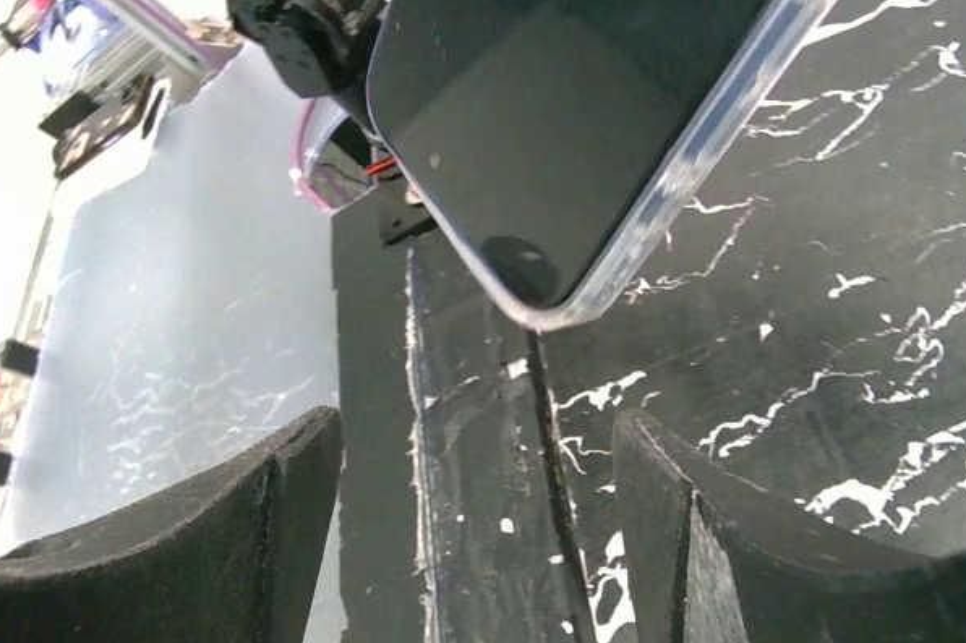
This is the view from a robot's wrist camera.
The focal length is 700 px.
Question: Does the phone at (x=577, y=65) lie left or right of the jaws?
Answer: Right.

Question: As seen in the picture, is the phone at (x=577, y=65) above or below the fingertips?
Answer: The phone at (x=577, y=65) appears above the fingertips in the picture.

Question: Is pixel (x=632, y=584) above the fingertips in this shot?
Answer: No.

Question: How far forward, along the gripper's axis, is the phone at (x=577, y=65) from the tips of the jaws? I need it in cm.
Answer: About 1.9 centimeters along the axis.

